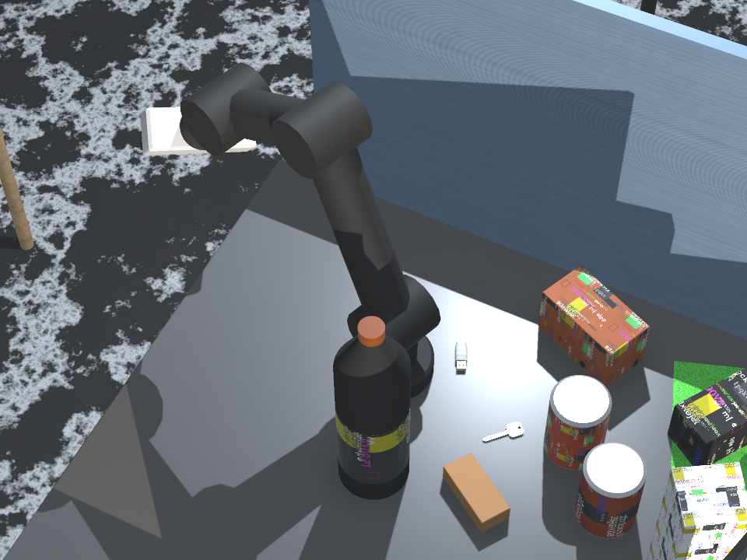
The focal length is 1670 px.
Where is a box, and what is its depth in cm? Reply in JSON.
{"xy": [593, 326], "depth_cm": 209.2}
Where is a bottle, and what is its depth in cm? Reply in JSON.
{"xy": [373, 411], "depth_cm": 187.1}
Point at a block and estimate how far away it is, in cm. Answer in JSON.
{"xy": [476, 492], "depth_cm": 201.4}
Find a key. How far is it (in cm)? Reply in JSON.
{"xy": [510, 431], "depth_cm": 209.1}
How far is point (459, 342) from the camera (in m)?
2.16
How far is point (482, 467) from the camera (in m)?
2.06
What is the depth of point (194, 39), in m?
3.77
